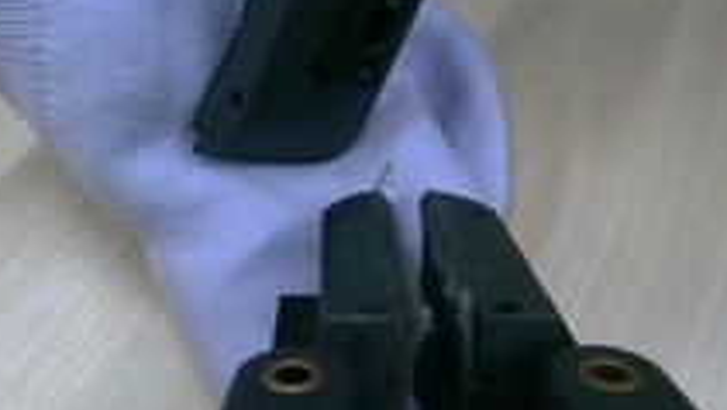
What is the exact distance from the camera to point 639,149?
6.00 inches

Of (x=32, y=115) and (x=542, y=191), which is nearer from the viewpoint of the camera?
(x=32, y=115)

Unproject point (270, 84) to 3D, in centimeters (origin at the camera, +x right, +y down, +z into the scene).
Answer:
(-1.3, -1.7, 10.4)

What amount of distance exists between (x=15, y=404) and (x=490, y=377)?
3.04 inches

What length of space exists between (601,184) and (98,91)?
0.312 feet

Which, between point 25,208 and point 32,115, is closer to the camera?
point 32,115

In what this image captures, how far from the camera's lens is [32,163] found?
12.9 cm

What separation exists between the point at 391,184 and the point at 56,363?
0.191ft

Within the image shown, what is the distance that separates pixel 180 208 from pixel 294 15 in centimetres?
3.0

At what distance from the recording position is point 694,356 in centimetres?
13.3

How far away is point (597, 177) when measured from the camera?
148mm

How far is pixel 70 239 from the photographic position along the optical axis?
0.406 ft

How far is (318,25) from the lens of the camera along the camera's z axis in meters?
0.101

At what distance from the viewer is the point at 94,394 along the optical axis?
0.371 feet

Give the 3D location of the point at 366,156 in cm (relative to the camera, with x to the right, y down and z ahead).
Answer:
(0.0, -0.7, 11.2)

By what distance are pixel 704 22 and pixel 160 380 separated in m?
0.142

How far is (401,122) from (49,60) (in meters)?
0.052

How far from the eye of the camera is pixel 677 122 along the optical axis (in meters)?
0.157

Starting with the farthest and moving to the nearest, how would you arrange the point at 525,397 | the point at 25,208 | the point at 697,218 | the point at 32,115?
1. the point at 697,218
2. the point at 25,208
3. the point at 32,115
4. the point at 525,397

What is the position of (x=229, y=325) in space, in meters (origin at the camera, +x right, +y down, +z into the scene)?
(-0.018, 0.016, 0.101)

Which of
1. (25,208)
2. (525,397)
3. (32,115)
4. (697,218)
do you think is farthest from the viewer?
(697,218)

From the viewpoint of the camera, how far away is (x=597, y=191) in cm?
14.6
